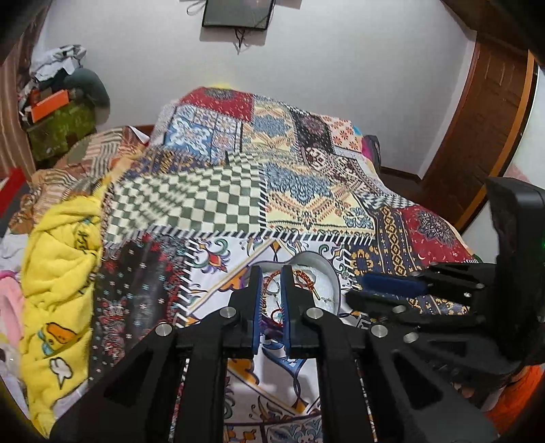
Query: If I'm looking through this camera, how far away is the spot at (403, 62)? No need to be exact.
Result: 105 cm.
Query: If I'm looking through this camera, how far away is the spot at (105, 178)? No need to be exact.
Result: 41 cm.
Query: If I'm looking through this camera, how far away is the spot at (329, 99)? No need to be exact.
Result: 131 cm.
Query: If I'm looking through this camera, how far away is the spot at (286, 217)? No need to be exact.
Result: 27 cm.
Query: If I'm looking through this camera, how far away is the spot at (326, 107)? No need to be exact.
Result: 136 cm.
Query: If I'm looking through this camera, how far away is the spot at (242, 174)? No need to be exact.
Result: 31 cm.
